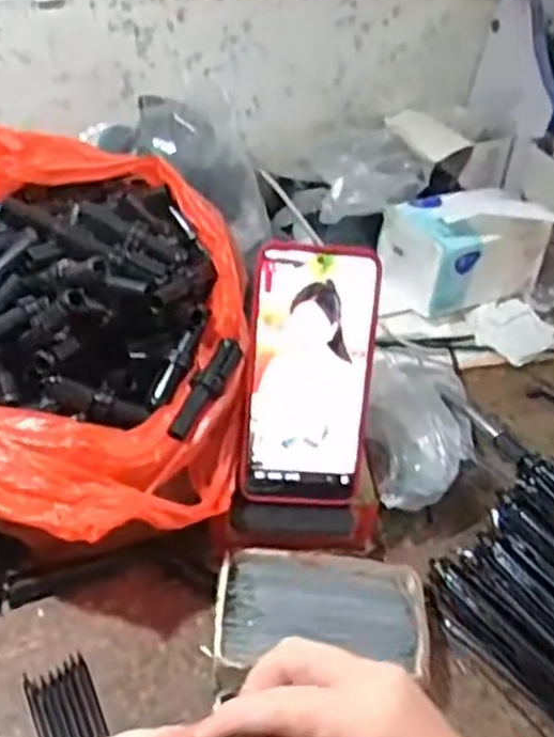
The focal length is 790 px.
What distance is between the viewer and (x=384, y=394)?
1.912 feet

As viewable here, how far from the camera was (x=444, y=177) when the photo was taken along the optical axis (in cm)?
89.7

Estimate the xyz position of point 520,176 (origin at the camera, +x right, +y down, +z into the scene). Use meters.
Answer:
(0.263, -0.205, 0.863)

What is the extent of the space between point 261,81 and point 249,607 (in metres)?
0.539

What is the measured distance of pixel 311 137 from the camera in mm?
881

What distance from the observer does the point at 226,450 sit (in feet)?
1.632

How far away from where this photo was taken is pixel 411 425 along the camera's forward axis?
56.2 cm

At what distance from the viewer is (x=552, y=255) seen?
86.2 cm

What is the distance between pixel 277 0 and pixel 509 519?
1.722 ft

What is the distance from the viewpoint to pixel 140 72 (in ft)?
2.458

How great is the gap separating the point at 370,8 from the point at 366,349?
46.8cm

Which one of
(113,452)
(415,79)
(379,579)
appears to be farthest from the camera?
(415,79)

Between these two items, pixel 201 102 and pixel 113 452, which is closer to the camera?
pixel 113 452

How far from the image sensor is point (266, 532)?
0.517 m

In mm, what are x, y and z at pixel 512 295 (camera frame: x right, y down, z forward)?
(242, -74, 814)

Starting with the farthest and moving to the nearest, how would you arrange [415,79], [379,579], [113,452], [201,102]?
[415,79] → [201,102] → [379,579] → [113,452]

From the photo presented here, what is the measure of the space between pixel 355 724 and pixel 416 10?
748mm

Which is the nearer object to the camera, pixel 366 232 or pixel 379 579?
pixel 379 579

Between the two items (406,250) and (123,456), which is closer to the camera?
(123,456)

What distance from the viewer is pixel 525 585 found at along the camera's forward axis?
20.87 inches

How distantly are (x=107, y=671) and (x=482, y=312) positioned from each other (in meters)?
0.497

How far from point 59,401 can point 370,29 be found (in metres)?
0.555

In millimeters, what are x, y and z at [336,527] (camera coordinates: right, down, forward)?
(40, 108, 528)
